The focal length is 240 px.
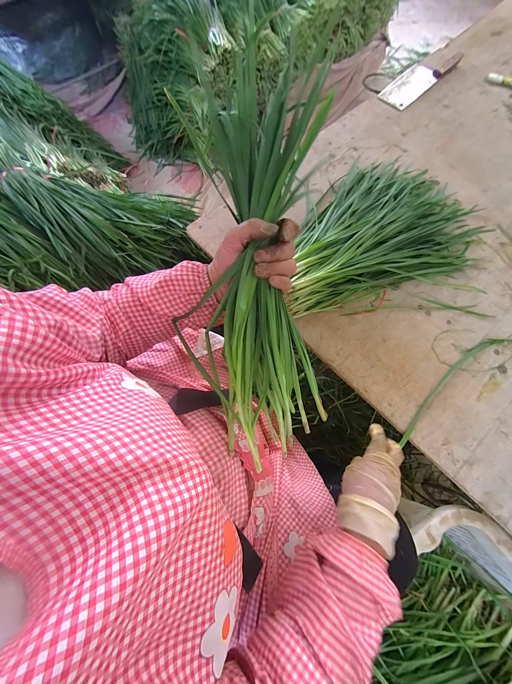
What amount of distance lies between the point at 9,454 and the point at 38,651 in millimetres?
87

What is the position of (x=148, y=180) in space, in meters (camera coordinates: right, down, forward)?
(-0.489, -0.729, 1.152)

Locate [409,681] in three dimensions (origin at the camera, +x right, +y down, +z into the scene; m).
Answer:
(0.254, 0.562, 0.364)

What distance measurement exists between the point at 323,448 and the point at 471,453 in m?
0.312

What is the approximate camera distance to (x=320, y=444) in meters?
0.622

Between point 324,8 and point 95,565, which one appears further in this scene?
point 324,8

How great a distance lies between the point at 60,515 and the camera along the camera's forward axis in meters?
0.138

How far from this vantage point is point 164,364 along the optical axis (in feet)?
1.368

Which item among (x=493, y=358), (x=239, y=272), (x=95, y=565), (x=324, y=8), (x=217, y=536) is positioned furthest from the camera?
(x=324, y=8)

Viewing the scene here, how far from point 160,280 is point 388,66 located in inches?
77.25

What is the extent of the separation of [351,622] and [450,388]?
37.6cm

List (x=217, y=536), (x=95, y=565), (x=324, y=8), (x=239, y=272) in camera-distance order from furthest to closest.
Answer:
(x=324, y=8) → (x=239, y=272) → (x=217, y=536) → (x=95, y=565)

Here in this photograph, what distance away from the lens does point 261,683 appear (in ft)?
0.611

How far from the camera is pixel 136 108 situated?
3.815 feet

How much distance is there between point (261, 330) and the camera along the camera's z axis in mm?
290

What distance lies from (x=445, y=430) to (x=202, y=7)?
1.430 meters

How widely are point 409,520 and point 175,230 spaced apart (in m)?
0.873

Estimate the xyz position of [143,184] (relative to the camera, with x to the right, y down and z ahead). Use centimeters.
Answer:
(-51.2, -71.6, 115.6)

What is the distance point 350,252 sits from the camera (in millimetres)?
438

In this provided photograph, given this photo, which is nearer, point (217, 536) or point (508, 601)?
point (217, 536)

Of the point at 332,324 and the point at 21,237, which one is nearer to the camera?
the point at 332,324

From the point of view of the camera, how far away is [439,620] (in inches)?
15.90

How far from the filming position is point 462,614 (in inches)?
16.02
